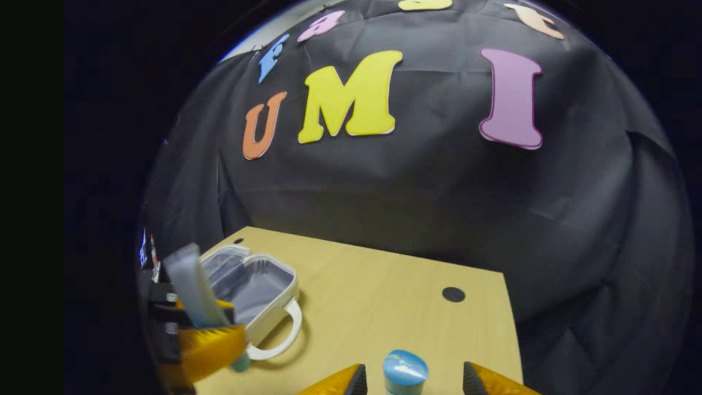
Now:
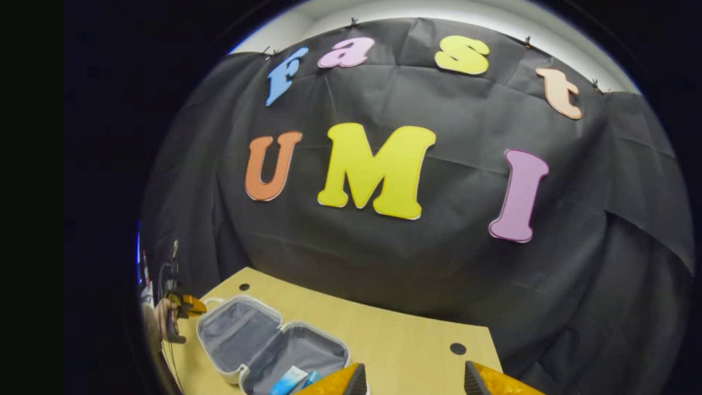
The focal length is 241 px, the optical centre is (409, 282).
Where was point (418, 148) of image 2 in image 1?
[385, 66]
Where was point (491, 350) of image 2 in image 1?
[499, 297]
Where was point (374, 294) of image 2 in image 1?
[362, 230]
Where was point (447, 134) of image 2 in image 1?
[416, 51]
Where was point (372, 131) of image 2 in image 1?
[342, 67]
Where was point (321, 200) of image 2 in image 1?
[301, 139]
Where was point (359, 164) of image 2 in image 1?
[331, 97]
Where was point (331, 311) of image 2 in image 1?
[313, 250]
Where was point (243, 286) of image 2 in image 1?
[238, 241]
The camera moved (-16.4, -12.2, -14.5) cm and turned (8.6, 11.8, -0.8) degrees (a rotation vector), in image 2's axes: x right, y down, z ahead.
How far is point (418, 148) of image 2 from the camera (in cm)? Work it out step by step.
Match in image 1: (385, 66)
Lens distortion: too large to triangulate
Depth by eye ≈ 60.9 cm
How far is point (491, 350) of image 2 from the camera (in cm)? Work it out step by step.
Match in image 1: (499, 297)
Lens distortion: too large to triangulate
Depth by eye ≈ 71.8 cm
